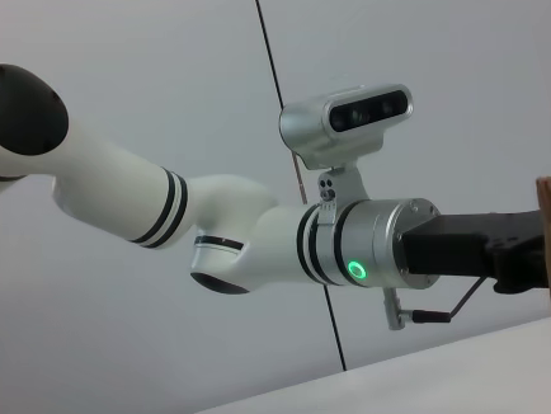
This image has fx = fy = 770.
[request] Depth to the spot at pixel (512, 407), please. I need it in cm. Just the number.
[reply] 66.7
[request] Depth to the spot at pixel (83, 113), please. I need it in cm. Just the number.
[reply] 85.4
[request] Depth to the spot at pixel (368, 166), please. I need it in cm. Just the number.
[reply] 88.7
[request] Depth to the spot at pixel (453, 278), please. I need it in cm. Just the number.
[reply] 90.8
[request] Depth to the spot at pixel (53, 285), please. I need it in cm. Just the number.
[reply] 86.8
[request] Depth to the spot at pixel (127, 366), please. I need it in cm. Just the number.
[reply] 88.4
